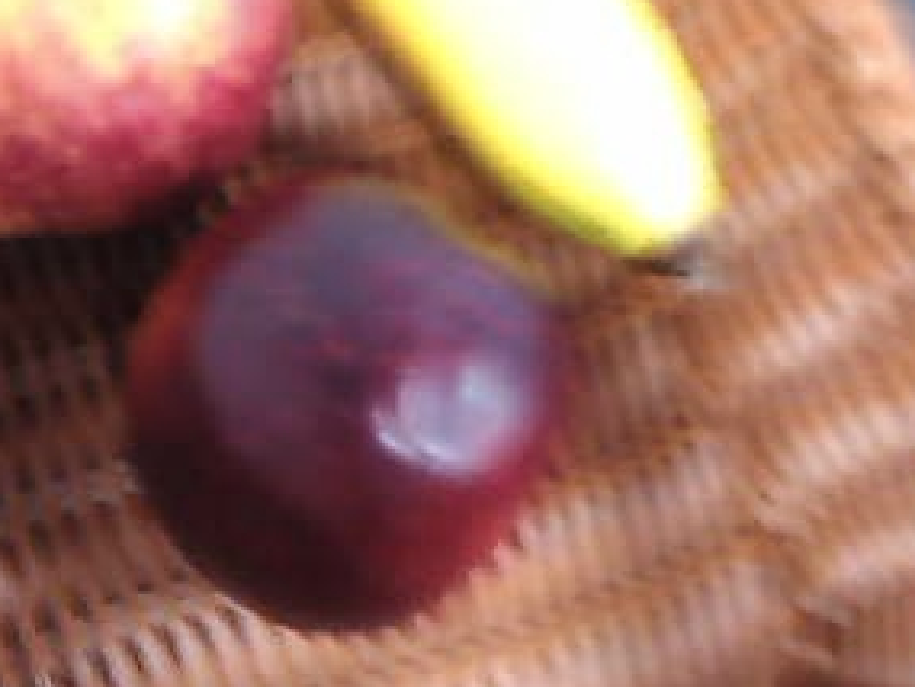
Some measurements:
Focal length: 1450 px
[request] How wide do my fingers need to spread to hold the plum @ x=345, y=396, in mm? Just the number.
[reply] 59
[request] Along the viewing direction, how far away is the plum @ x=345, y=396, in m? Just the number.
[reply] 0.184
